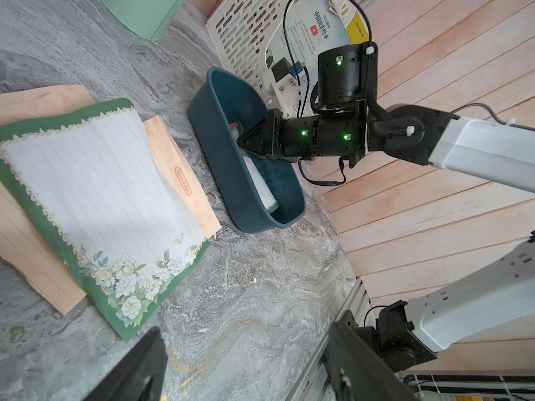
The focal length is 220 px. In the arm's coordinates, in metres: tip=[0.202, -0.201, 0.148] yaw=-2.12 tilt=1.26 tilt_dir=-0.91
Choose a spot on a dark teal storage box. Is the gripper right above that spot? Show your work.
Dark teal storage box: pixel (211, 102)
Where the gripper would land: (115, 353)
Gap right in the image ≈ 0.012 m
Gap up in the image ≈ 0.263 m
Image right, in the arm's axes = (cos(yaw), sin(yaw)) = (cos(-2.12), sin(-2.12)) = (-0.522, -0.853)
Image up, in the arm's axes = (-sin(yaw), cos(yaw)) = (0.853, -0.522)
Move = gap right × image right + gap up × image up = 0.012 × (-0.522, -0.853) + 0.263 × (0.853, -0.522) = (0.218, -0.148) m
New position = tip + move = (0.202, -0.201) + (0.218, -0.148) = (0.420, -0.349) m
Distance to move = √(0.218² + (-0.148)²) = 0.263 m
Lined up (within 0.02 m)? 0.263 ≥ 0.02, so no
